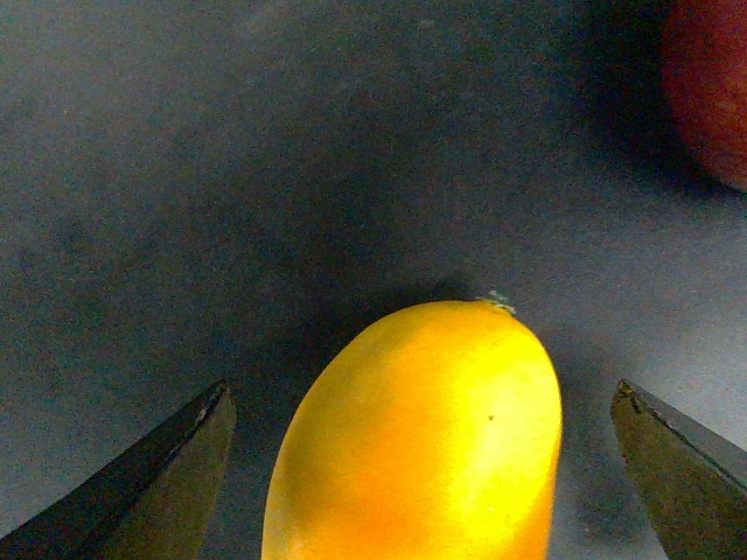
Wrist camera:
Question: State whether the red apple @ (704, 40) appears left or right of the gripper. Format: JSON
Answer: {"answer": "right"}

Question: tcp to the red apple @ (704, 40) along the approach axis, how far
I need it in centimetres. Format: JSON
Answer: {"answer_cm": 2.3}

